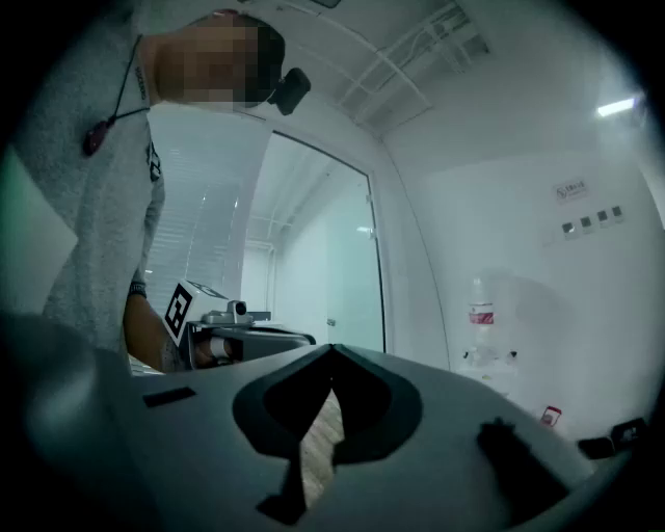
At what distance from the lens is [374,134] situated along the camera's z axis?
1.56 meters

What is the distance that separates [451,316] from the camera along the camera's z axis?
85.6cm

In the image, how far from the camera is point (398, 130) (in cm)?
135.5

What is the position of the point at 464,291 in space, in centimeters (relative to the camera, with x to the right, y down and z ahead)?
(82.4, 16.3, 81.0)

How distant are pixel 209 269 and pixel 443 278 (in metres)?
1.32

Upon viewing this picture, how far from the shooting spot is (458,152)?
85.1 cm

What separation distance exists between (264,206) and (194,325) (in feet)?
12.32

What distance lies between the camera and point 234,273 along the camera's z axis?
0.58 meters

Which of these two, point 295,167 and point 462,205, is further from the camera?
point 295,167

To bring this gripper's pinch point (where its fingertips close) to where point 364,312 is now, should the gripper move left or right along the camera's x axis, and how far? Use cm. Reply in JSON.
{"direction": "right", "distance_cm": 24.2}

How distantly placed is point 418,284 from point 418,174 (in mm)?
949

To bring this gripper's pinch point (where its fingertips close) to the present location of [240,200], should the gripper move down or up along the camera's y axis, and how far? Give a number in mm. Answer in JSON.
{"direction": "up", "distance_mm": 366}

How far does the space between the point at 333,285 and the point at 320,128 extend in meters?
1.53

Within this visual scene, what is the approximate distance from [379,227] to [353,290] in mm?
567

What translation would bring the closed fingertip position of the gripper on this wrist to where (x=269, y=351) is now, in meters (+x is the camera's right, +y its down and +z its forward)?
(-0.056, 0.031, 0.029)

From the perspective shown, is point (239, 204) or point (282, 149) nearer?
point (239, 204)

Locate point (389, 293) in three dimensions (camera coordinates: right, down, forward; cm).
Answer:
(38.2, 19.4, 104.1)

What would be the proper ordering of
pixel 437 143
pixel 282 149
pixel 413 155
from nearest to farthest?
pixel 437 143, pixel 413 155, pixel 282 149

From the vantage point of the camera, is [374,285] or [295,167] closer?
[374,285]

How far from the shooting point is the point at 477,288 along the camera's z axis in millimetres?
608

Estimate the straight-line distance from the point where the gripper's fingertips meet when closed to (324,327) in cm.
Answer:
185.2

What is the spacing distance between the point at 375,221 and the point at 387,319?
722 mm

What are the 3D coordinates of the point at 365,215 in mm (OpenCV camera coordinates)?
(271, -431, 1302)

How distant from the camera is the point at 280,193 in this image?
3.00 meters

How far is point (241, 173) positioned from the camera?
0.67 meters

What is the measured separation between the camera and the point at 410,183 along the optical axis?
1219 millimetres

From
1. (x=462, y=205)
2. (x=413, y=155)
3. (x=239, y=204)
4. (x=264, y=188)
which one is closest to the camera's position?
(x=239, y=204)
